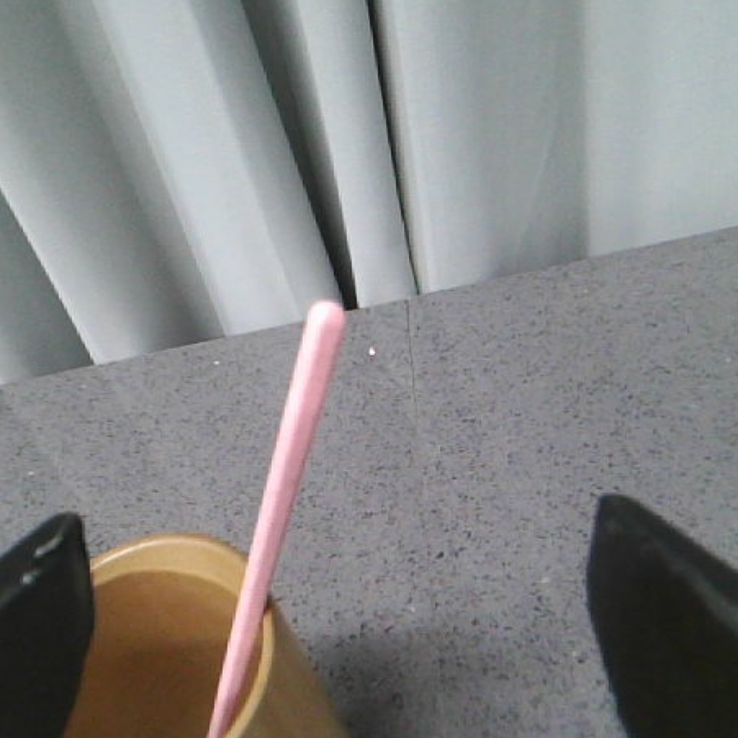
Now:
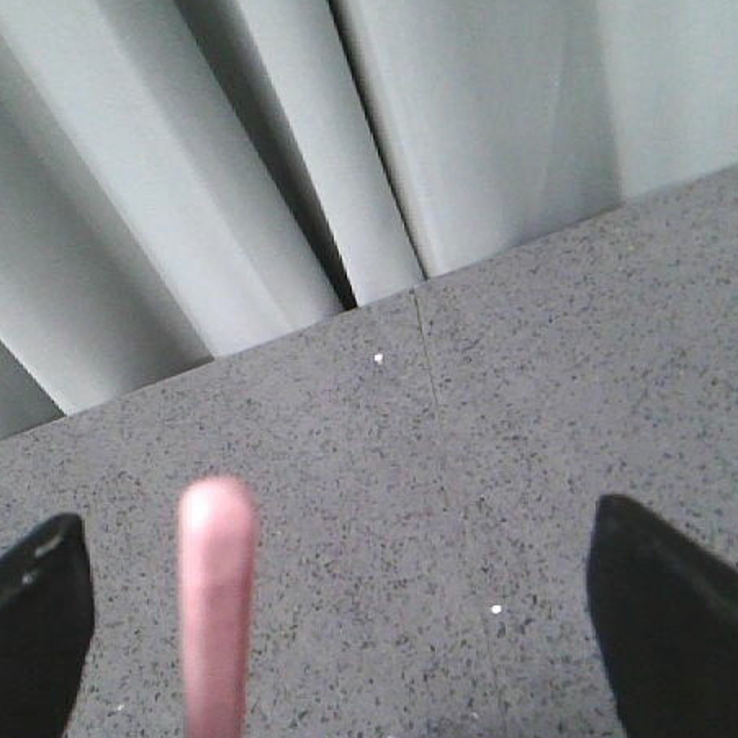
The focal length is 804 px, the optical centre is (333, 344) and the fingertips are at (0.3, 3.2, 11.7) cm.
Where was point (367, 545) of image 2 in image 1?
[344, 486]
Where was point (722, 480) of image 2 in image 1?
[623, 466]
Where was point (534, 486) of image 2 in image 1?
[481, 456]
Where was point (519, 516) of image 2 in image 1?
[466, 476]
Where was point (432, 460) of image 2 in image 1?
[404, 430]
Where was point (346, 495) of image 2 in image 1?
[331, 448]
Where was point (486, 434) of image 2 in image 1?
[450, 415]
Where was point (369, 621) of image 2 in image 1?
[339, 538]
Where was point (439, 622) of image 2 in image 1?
[393, 544]
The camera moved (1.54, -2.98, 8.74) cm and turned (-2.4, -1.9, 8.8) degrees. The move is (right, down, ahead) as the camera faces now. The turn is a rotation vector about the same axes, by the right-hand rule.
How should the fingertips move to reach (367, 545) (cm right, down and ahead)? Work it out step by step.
Same point in image 1: (344, 486)
Lens distortion: small
Without the rotation = (344, 486) rotated by (2.4, 1.9, -8.8) degrees = (389, 446)
Parallax in y = 446 - 545 = -99 px
Pixels from centre = 446 - 344 = 102 px
Depth = (focal length * move down - pixels from centre * move ahead) / parallax = (804 * (-2.98) - 102 * 8.74) / (-99) = (-2395.92 - 891.48) / (-99) = -3287.4 / (-99) = 33.2 cm
Right of the camera = (x - centre x) * depth / focal length = (367 - 333) * 33.2 / 804 = 1.4 cm
Down from the camera = (y - centre y) * depth / focal length = (545 - 344) * 33.2 / 804 = 8.3 cm
From the fingertips = (right, down, depth) - fingertips = (1.4, 8.3, 33.2) - (0.3, 3.2, 11.7) = (1.1, 5.1, 21.5) cm
Would closing now pinch that exact spot? no
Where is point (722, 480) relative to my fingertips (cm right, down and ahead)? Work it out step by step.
Same point in image 1: (623, 466)
Lens distortion: small
Without the rotation = (623, 466) rotated by (2.4, 1.9, -8.8) degrees = (665, 385)
Parallax in y = 385 - 480 = -95 px
Pixels from centre = 385 - 344 = 41 px
Depth = (focal length * move down - pixels from centre * move ahead) / parallax = (804 * (-2.98) - 41 * 8.74) / (-95) = (-2395.92 - 358.34) / (-95) = -2754.26 / (-95) = 29.0 cm
Right of the camera ~ 13.9 cm
Down from the camera ~ 4.9 cm
From the fingertips = (right, down, depth) - fingertips = (13.9, 4.9, 29.0) - (0.3, 3.2, 11.7) = (13.6, 1.7, 17.3) cm
Would closing now pinch that exact spot? no
